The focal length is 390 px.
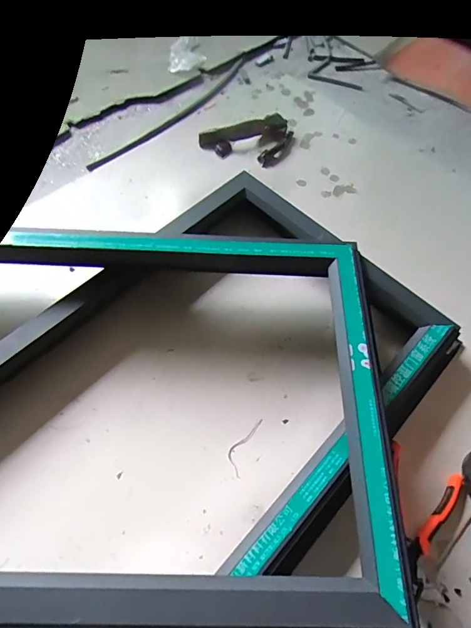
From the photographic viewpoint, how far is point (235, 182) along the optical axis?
67.6 cm

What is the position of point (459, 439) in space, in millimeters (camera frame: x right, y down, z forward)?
(363, 203, 631)

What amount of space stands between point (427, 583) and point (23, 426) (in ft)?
1.789

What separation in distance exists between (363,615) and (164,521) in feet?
0.811

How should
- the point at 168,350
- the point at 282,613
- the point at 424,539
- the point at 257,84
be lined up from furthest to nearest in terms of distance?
the point at 257,84, the point at 168,350, the point at 424,539, the point at 282,613

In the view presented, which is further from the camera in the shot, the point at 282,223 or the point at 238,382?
the point at 282,223

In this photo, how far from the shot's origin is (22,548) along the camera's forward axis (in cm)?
45.6

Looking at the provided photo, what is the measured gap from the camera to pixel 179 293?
0.618m

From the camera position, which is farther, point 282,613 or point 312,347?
point 312,347

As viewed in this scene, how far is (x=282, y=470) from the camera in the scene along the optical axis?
51.8 cm

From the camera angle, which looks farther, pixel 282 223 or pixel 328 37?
pixel 328 37

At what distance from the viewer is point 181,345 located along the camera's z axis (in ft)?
1.945

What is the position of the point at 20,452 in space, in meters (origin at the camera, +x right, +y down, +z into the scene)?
(-0.287, 0.184, 0.519)

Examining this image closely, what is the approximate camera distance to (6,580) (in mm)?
341

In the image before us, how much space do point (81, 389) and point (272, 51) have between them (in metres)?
0.932

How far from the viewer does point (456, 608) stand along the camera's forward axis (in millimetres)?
460

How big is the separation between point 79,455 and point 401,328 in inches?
19.71

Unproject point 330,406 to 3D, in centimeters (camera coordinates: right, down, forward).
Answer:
(13.6, 13.2, 55.7)

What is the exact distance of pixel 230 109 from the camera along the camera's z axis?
873 millimetres

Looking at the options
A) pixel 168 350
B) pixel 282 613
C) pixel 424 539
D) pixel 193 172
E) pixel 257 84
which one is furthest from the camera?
pixel 257 84

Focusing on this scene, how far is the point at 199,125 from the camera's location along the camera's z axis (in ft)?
2.631

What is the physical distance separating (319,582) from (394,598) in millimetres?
65

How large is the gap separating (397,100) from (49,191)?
2.504 feet
